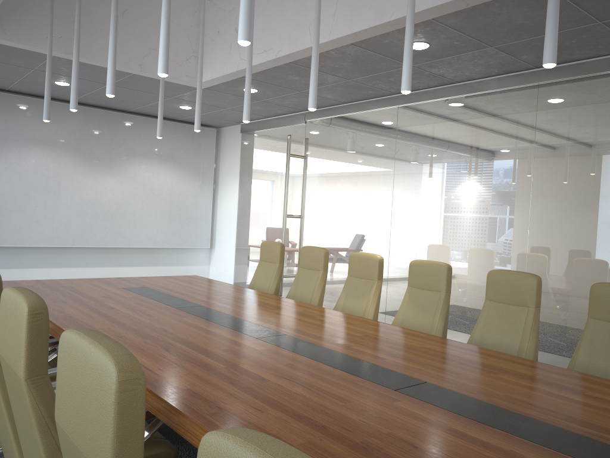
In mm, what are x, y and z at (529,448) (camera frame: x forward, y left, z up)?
(2030, -864, -841)

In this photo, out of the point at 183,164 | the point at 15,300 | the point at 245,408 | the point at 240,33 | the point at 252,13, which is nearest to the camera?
the point at 15,300

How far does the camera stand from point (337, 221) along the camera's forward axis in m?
8.23

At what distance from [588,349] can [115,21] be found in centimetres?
435

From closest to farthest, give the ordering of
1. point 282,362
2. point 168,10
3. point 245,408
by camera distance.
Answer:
point 245,408, point 282,362, point 168,10

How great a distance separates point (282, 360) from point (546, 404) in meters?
1.39

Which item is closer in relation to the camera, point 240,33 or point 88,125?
point 240,33

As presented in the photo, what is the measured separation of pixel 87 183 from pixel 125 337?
22.1 feet

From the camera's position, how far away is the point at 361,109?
785cm

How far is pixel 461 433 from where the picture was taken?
7.02ft

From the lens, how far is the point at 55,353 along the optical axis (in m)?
3.80

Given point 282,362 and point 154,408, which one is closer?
point 154,408

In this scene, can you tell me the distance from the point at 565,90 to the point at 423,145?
187cm

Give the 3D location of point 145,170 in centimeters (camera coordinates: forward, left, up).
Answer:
(1004, 303, 112)

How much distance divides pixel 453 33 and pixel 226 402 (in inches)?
158

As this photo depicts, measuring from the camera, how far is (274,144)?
31.4 feet

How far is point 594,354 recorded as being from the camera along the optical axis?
3569 mm

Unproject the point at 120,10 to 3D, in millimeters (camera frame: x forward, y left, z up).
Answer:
(6622, 2319, 2737)

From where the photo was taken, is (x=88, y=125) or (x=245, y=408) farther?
(x=88, y=125)

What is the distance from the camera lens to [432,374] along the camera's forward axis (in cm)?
295

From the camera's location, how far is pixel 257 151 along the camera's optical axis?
9.99 meters

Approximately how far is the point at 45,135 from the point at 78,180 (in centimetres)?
91

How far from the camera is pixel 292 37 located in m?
5.70
